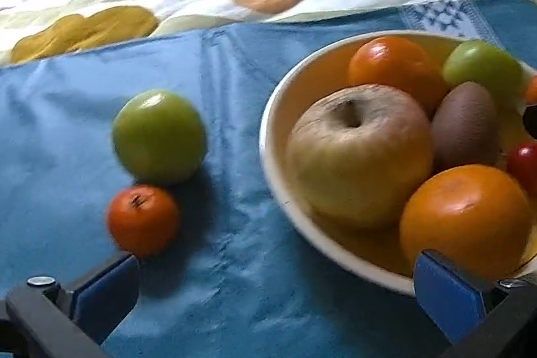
### whats closer to the camera the big orange at pixel (x=473, y=214) or the cherry tomato at pixel (x=532, y=163)
The big orange.

### Edge to edge, how wide is the green apple at pixel (x=158, y=133)?
5.2 cm.

### If you stretched a string from the cherry tomato at pixel (x=532, y=163) straight to the green apple at pixel (x=158, y=133), how long would it be?
21.3 cm.

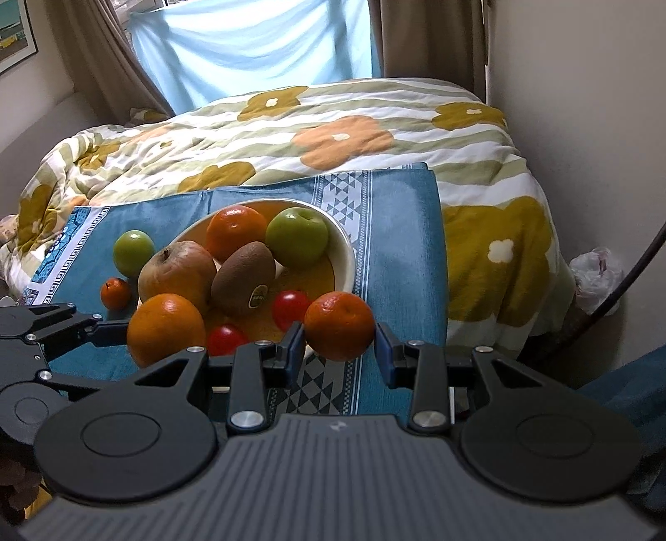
### whats closer to the camera the kiwi at pixel (x=244, y=279) or the flowered quilt at pixel (x=510, y=280)
The kiwi.

### Edge to edge, how wide is the kiwi at pixel (x=244, y=279)?
4.4 cm.

### If you stretched a string from the kiwi at pixel (x=244, y=279) straight to the flowered quilt at pixel (x=510, y=280), how long would it be?
44.1 cm.

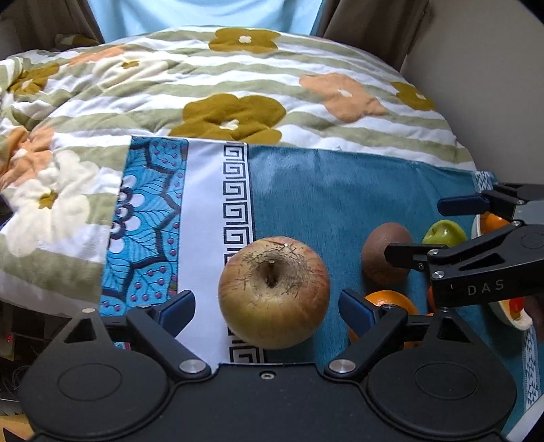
### whats closer to the camera the brown kiwi at pixel (x=386, y=234) or the pale apple at pixel (x=274, y=287)
The pale apple.

### Edge to edge, how wide is the pale apple at pixel (x=274, y=287)?
6.3 cm.

### If you stretched a string from the green fruit at pixel (x=446, y=232) straight to the pale apple at pixel (x=274, y=287), how long would it be?
19.3 cm.

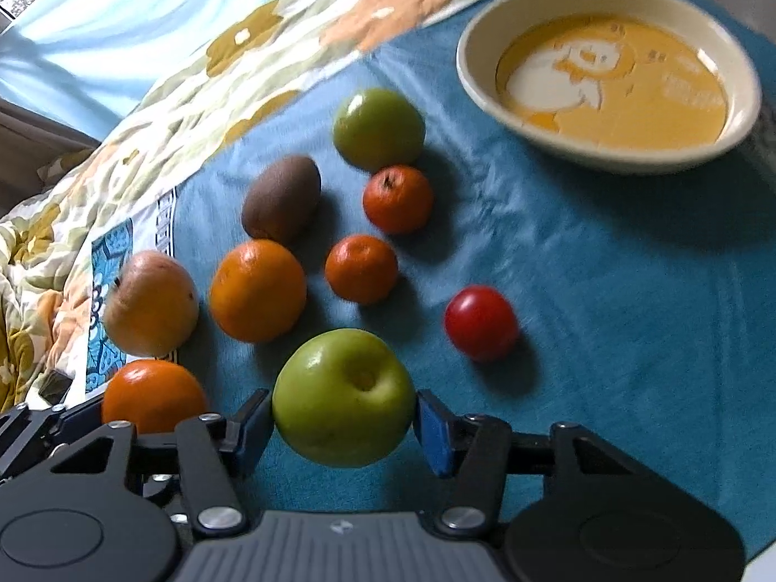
### whats closer to the camera the yellow bowl at pixel (x=508, y=18) or the blue cloth at pixel (x=640, y=286)
The blue cloth.

### If you stretched a string from the green apple at pixel (x=341, y=395) straight to the yellow bowl at pixel (x=508, y=18), how long would it be?
29.2 cm.

